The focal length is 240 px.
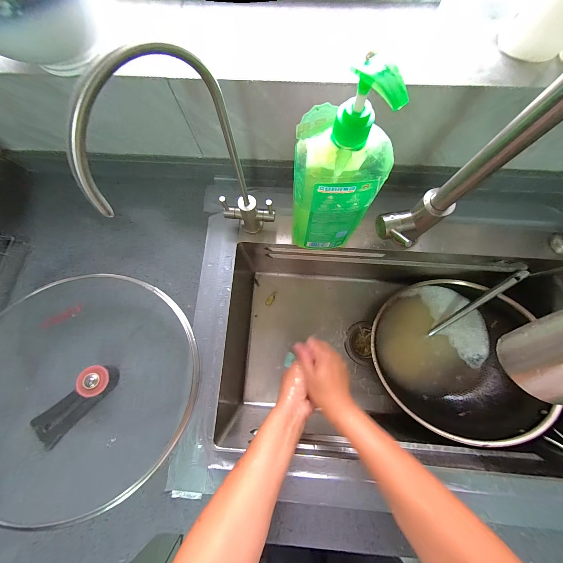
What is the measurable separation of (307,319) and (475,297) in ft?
1.679

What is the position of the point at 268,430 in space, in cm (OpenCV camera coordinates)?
(-1.9, 21.5, 34.5)

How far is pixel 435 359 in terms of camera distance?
55.8cm

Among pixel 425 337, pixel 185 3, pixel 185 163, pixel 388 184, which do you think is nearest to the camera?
pixel 185 3

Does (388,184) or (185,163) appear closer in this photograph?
(185,163)

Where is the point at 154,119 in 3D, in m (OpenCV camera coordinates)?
(-0.206, -0.264, 0.389)

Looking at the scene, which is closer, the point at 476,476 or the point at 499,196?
the point at 476,476

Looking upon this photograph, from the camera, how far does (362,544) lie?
1.154 feet

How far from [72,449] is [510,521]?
68.4cm

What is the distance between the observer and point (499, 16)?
285 mm

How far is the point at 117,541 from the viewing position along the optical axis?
36.1 cm

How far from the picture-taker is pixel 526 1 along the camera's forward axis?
264mm

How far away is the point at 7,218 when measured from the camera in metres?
0.450

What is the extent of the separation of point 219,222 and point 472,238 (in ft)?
2.010

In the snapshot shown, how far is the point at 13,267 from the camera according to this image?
436 millimetres

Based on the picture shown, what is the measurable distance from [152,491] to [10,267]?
1.516ft

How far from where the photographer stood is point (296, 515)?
0.363 meters

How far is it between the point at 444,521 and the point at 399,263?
0.396 m

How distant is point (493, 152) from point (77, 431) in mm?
684

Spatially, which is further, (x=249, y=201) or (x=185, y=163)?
(x=185, y=163)

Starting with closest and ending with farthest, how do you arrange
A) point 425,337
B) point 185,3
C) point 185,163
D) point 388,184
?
point 185,3 < point 185,163 < point 388,184 < point 425,337

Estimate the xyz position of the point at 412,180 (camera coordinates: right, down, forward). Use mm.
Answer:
(264, -204, 483)

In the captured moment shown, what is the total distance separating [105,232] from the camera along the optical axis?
0.471 m
